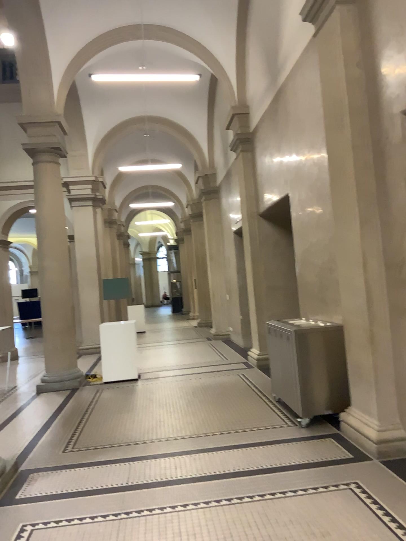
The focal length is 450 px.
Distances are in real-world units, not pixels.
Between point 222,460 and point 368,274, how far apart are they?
206 centimetres

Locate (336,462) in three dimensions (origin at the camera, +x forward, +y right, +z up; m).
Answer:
(3.70, 1.10, -1.63)

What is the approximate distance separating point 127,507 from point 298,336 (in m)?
2.40

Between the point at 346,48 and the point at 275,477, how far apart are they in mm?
3663

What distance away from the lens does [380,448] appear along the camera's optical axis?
3736 mm

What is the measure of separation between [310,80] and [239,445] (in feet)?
12.8

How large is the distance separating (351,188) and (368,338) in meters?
1.33

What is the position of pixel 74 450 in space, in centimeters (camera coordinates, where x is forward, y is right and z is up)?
(439, -125, -181)

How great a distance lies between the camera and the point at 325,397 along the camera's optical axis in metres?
4.51

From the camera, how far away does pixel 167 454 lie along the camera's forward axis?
417cm

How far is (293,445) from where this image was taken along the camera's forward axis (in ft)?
13.7

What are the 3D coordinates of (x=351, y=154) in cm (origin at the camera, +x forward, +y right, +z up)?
(398, 131, 97)

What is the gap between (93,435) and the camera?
4.74 meters

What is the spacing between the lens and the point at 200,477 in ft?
11.9

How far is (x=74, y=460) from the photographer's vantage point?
4.15 m

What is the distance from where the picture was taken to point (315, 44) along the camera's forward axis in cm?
450

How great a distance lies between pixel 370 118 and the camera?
3803mm
